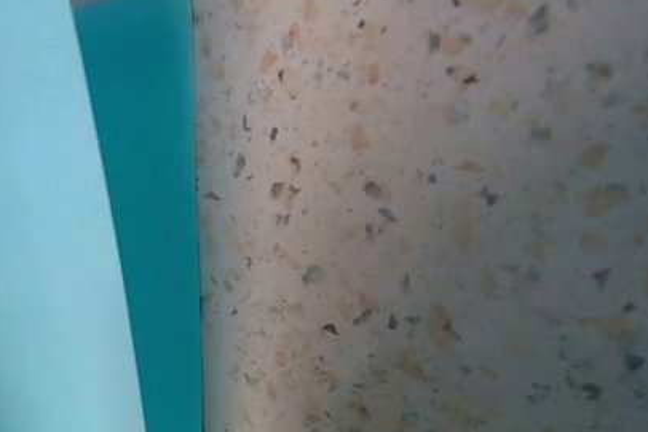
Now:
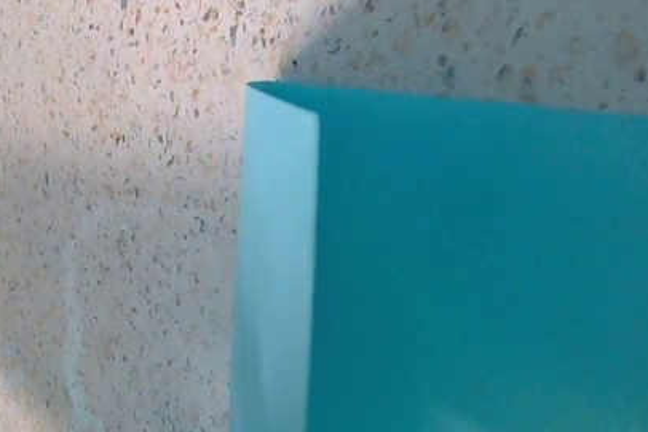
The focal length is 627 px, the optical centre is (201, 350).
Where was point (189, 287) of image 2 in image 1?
out of view
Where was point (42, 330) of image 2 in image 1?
out of view
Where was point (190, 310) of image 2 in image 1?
out of view
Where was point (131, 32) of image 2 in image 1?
out of view
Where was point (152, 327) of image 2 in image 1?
out of view
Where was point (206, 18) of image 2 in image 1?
out of view
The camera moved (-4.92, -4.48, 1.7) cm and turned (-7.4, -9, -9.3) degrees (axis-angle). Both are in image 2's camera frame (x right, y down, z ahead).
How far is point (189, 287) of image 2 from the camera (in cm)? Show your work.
Same point in image 1: out of view, so can't triangulate
Estimated depth: about 18.0 cm
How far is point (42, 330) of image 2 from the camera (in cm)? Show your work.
Same point in image 1: out of view, so can't triangulate
Estimated depth: about 28.6 cm
